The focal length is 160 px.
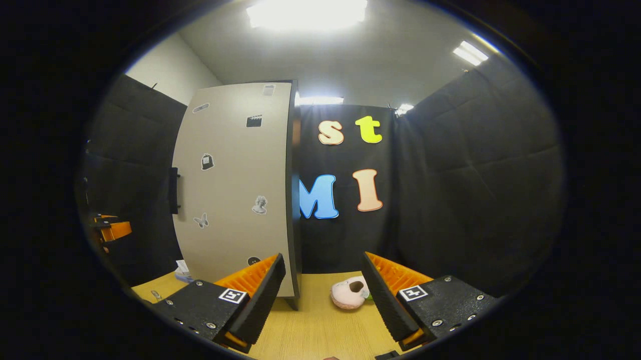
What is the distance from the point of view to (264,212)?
1.203 ft

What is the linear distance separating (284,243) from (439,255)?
748mm

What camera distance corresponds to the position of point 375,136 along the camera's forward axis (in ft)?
3.658

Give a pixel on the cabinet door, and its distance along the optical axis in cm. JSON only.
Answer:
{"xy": [235, 190], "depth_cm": 35.1}

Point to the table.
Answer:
[320, 325]

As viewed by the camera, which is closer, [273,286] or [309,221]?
[273,286]

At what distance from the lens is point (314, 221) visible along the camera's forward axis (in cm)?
91.8

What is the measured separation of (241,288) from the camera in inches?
3.04

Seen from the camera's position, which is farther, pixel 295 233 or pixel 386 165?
pixel 386 165

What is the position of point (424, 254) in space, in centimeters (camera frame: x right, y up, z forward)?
(55.2, -42.7, 65.0)

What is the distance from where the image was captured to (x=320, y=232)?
0.903 meters

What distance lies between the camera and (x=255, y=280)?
93 millimetres

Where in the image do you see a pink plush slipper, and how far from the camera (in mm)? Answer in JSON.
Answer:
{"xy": [349, 294], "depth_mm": 421}

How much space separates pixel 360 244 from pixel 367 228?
11.9 centimetres

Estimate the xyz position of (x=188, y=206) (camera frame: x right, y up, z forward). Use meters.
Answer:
(-0.339, -0.066, 0.300)

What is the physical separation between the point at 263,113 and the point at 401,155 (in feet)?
3.149

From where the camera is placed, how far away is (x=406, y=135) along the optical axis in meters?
0.987

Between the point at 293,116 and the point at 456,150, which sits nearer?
the point at 293,116

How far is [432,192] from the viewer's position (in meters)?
0.720

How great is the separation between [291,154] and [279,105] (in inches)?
6.81
